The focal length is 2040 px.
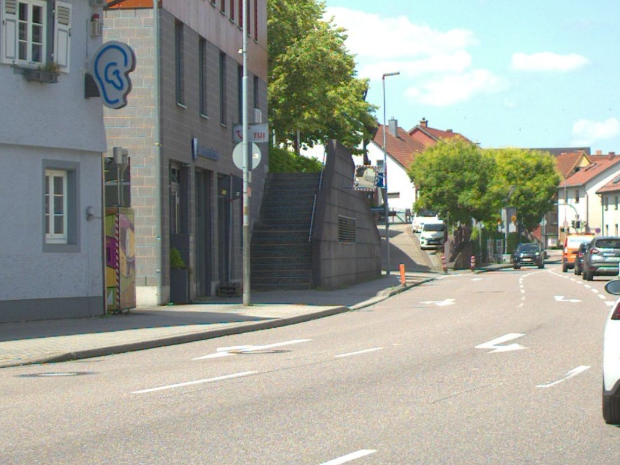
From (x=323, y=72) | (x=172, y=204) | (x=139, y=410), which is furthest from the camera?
(x=323, y=72)

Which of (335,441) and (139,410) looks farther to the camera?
(139,410)

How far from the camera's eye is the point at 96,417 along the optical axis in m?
16.5

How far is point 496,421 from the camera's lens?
52.6ft

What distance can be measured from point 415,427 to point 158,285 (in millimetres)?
26292

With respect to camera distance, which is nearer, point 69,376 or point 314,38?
point 69,376

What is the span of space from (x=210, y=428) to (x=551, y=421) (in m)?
2.72

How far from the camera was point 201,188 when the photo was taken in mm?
45135

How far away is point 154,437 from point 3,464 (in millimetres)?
1853

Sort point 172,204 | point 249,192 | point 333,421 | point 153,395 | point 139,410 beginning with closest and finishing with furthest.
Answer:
point 333,421, point 139,410, point 153,395, point 172,204, point 249,192

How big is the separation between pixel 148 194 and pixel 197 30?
4.61m

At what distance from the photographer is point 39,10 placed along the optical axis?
104ft

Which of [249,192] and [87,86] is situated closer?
[87,86]

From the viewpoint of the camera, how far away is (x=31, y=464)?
13.0 meters

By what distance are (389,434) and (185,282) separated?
26.8 meters

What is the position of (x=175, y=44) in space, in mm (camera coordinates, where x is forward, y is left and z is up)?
(41419, 2713, 3774)

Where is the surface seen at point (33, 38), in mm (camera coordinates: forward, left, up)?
(31590, 4264, 2974)

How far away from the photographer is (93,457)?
44.3 feet

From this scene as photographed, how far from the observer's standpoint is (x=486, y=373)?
2089 cm

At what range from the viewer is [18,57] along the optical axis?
31.2m

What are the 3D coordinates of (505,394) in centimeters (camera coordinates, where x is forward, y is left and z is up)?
(1847, -176, -146)

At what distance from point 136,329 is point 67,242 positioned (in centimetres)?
251

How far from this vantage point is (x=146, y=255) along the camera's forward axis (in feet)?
121
